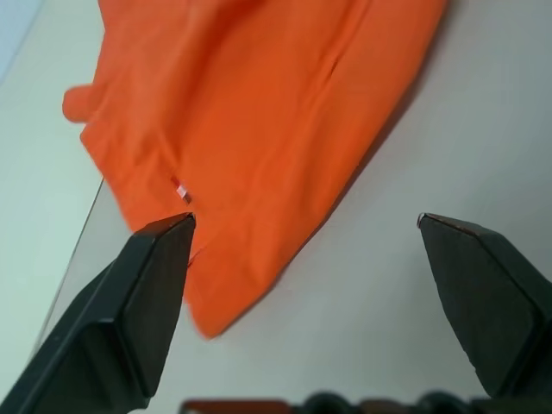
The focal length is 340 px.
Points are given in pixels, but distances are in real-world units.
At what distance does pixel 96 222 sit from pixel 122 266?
0.245m

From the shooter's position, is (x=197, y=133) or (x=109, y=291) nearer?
(x=109, y=291)

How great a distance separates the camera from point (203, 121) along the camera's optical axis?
0.752ft

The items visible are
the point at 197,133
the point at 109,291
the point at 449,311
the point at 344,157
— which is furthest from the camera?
the point at 197,133

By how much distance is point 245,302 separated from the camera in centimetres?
17.3

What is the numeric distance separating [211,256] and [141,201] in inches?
3.05

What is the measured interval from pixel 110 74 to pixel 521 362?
328 mm

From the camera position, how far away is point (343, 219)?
175 millimetres

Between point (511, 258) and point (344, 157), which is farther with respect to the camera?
point (344, 157)

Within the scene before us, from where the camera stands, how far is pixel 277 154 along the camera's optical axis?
0.190m

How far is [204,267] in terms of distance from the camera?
0.190m

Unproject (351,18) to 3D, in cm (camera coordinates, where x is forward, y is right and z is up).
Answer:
(18.8, 4.1, 10.4)

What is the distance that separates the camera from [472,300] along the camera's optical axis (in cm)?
7.8

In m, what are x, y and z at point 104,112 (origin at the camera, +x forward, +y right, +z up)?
(0.276, -0.140, 0.077)

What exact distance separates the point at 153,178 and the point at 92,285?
0.585 ft

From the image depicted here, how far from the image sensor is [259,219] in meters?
0.181

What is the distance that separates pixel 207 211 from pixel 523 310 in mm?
168

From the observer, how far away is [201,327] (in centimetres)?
18.3

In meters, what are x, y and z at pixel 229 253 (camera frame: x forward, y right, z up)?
(0.185, -0.025, -0.025)

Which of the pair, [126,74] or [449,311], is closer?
[449,311]

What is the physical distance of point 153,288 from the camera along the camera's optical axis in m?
0.069

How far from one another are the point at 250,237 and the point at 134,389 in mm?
117

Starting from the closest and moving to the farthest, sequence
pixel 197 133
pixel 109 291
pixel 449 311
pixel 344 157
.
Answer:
pixel 109 291 < pixel 449 311 < pixel 344 157 < pixel 197 133
